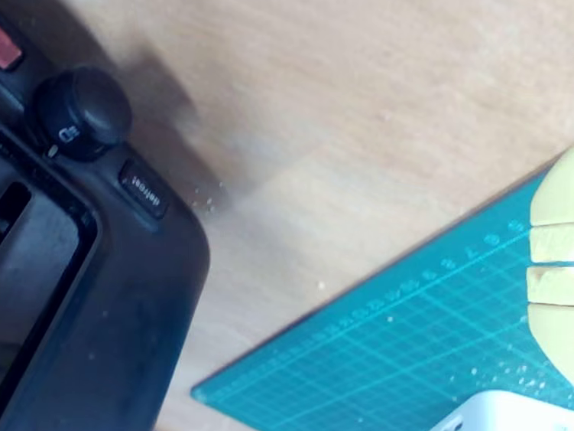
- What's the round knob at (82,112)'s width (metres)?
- I'd estimate 0.041 metres.
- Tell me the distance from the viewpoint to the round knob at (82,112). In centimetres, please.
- Its depth is about 23.9 centimetres.
